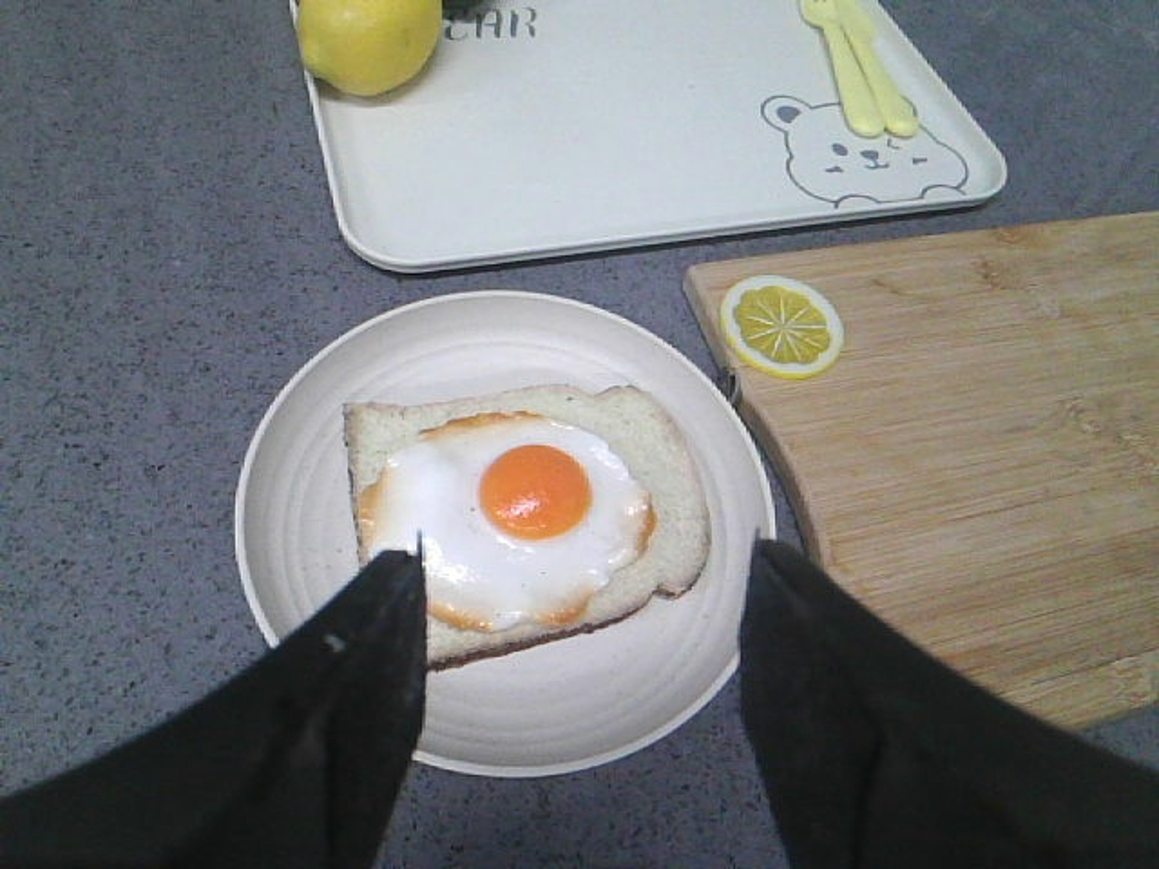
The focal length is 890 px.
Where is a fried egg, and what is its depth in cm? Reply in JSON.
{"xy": [526, 507], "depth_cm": 32.8}
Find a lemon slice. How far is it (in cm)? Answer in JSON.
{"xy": [783, 326], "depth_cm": 41.0}
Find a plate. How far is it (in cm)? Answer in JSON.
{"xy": [569, 705], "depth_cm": 31.2}
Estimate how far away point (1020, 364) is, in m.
0.423
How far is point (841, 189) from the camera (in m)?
0.498
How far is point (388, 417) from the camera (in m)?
0.348
